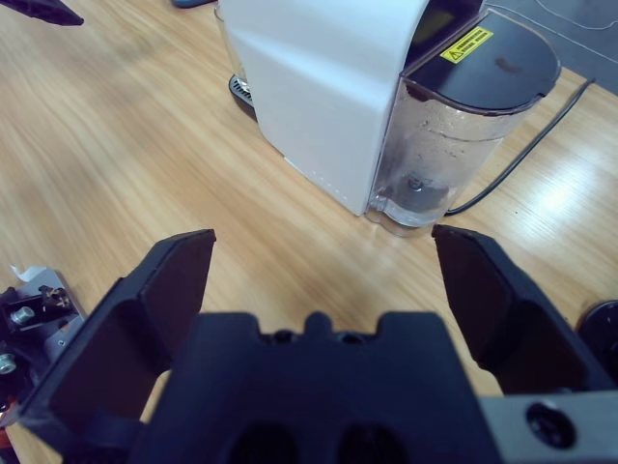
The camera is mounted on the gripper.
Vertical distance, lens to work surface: 282 mm.
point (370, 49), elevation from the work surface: 173 mm.
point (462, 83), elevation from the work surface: 168 mm.
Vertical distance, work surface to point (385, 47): 178 mm.
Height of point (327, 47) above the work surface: 161 mm.
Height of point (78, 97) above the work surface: 0 mm.
